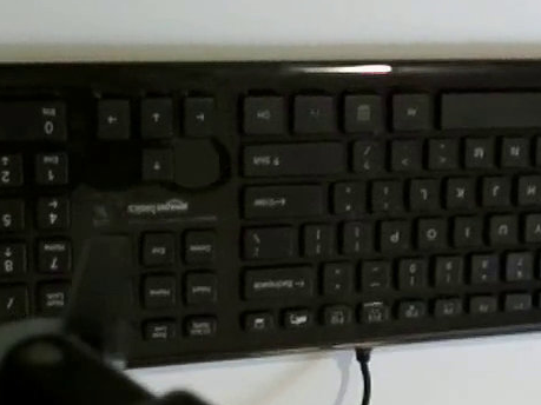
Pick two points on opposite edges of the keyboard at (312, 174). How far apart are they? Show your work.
Real size ≈ 13.3 cm
Edges: (312, 63), (314, 347)
Apparent size = √((314 − 312)² + (347 − 63)²) = 284 px
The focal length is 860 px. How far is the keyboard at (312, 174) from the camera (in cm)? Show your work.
Distance from the camera = focal length × real size / apparent size = 860 × 13.3 / 284 = 40.3 cm
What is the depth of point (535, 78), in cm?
41.4
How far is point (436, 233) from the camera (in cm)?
41.1
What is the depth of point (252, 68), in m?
0.39
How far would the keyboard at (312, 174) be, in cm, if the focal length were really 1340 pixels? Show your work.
Distance from the camera = focal length × real size / apparent size = 1340 × 13.3 / 284 = 62.8 cm
